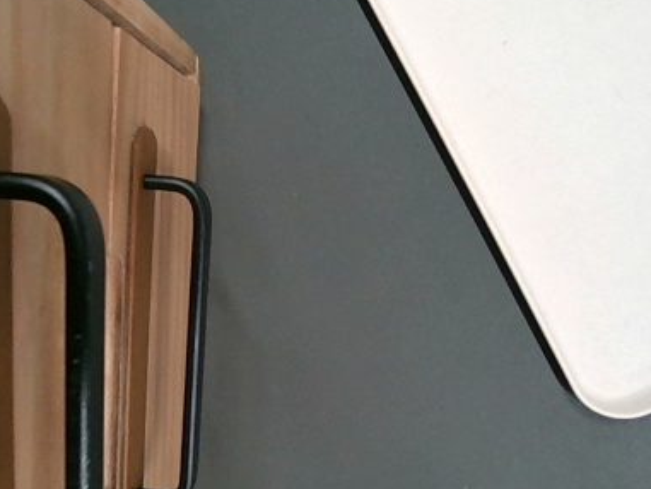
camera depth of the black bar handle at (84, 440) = 6in
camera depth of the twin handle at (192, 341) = 13in
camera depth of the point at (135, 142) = 12in
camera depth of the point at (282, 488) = 18in
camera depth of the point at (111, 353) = 11in
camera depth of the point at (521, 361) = 17in
